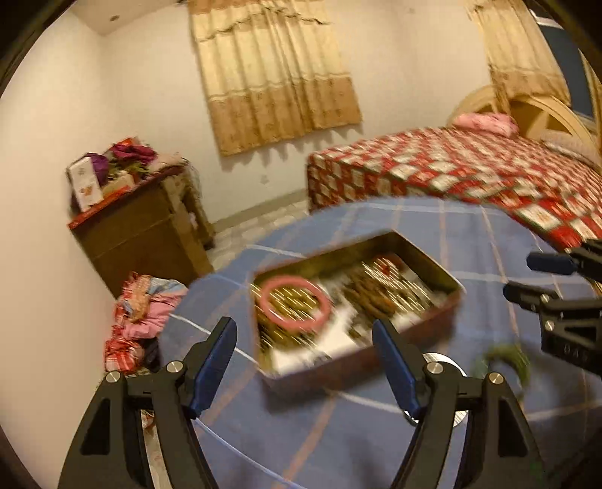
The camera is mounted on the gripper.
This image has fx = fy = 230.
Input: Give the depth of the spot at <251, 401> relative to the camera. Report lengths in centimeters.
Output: Roughly 18.2 centimetres
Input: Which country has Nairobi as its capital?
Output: Nairobi is the capital of Kenya.
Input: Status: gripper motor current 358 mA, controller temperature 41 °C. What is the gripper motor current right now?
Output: The gripper motor current is 358 mA.
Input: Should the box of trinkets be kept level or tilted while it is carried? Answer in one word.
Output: Level
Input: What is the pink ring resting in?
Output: The pink ring is resting in the rectangular box on the blue cloth.
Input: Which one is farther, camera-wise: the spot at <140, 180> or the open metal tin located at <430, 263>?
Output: The spot at <140, 180>
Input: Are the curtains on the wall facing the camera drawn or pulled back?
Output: Drawn closed
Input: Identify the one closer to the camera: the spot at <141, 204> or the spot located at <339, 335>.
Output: The spot located at <339, 335>
